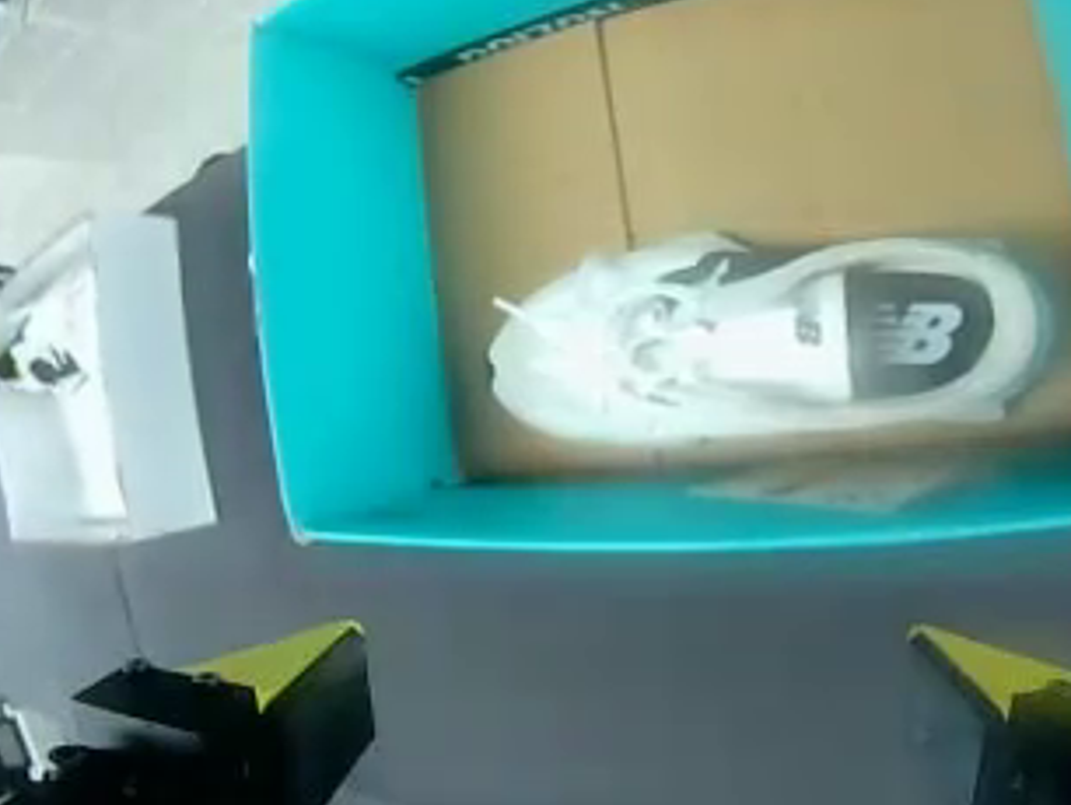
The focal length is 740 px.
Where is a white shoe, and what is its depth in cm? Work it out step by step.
Pixel: (705, 337)
Edge pixels: (771, 253), (771, 432)
Span in the image = 432 - 253 = 179 px
Real span ≈ 7.8 cm
Depth = focal length × real span / span in the image = 740 × 7.8 / 179 = 32.2 cm
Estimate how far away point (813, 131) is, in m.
0.38
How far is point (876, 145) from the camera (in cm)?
36.7
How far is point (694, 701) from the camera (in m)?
0.43
